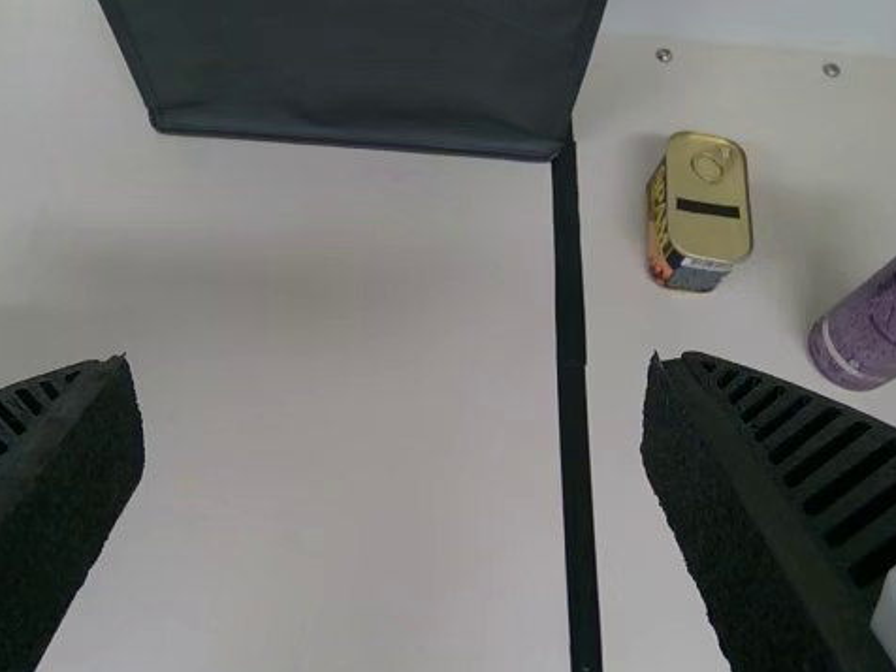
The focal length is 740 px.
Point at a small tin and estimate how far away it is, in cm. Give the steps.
Position in the image: (697, 226)
Edges: (700, 134), (700, 290)
Size in pixels = 290 − 134 = 156 px
Real size ≈ 10.8 cm
Depth = focal length × real size ÷ size in pixels = 740 × 10.8 ÷ 156 = 51.2 cm
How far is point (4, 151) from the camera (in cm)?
51.2
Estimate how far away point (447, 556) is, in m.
0.419
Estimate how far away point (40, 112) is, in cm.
52.9
